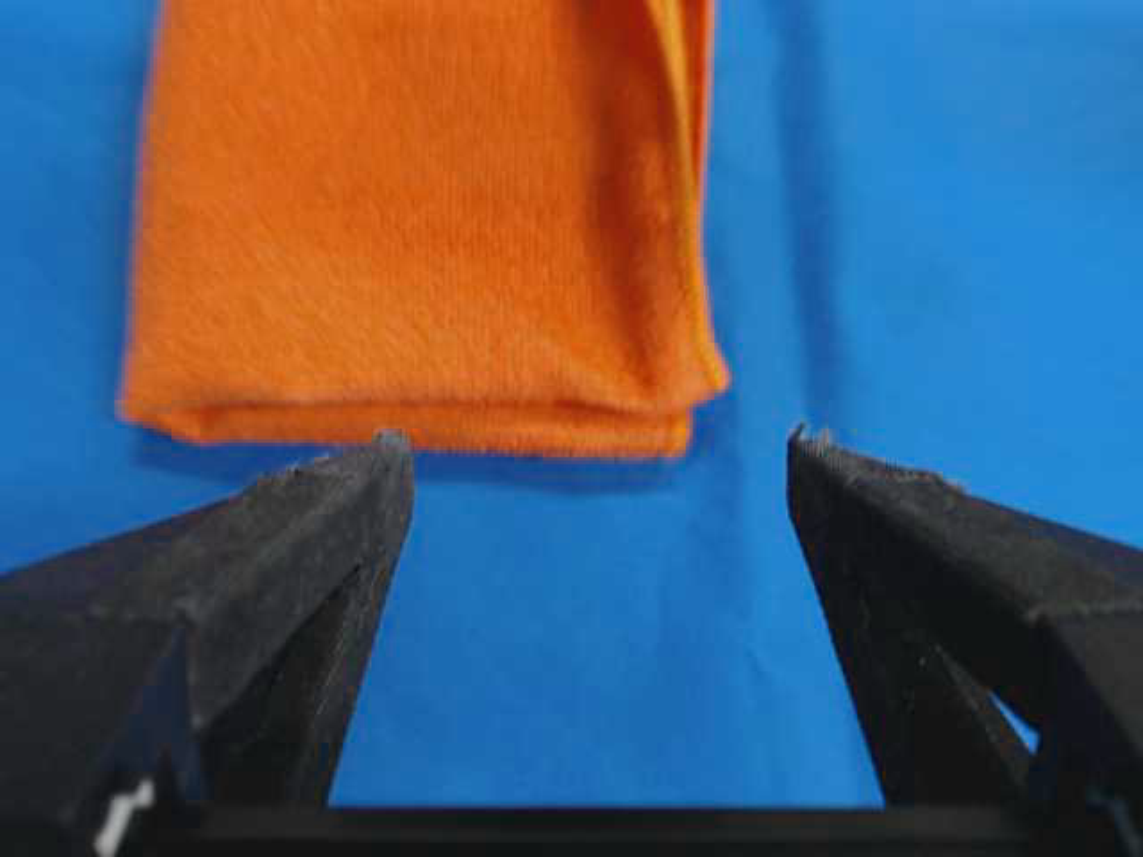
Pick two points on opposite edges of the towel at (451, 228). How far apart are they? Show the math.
Real span ≈ 14.5 cm
Endpoints: (134, 228), (699, 228)
Span in the image = 699 - 134 = 565 px
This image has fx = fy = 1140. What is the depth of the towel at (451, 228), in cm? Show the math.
Depth = focal length * real span / span in the image = 1140 * 14.5 / 565 = 29.3 cm
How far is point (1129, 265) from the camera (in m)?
0.312
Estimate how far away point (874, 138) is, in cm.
31.8
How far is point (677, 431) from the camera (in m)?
0.286
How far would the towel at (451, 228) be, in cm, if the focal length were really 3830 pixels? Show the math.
Depth = focal length * real span / span in the image = 3830 * 14.5 / 565 = 98.3 cm
